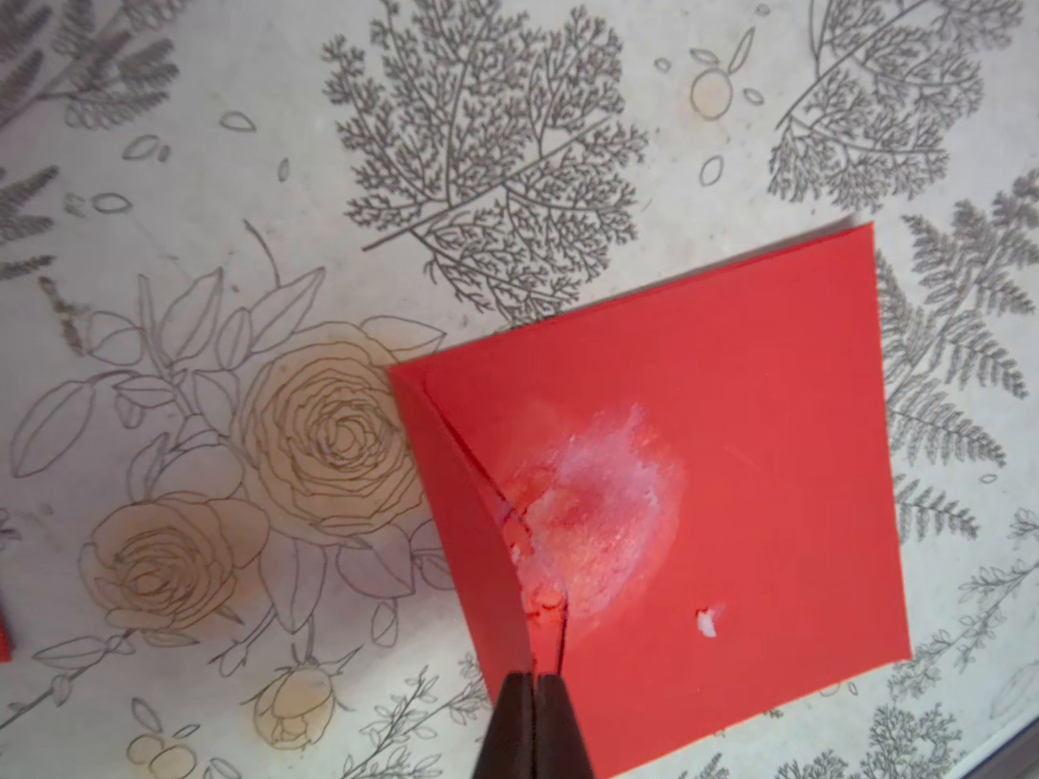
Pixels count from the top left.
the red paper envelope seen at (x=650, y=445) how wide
approx. 10.9 cm
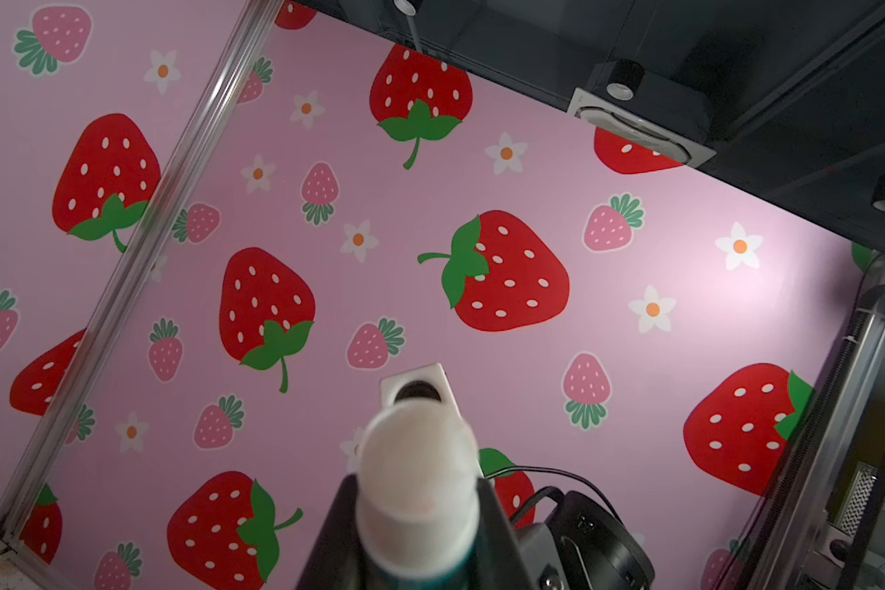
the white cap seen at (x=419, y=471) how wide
approx. 1.8 cm
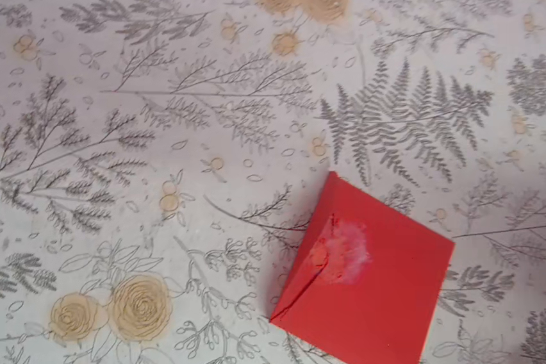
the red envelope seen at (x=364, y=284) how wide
approx. 10.5 cm
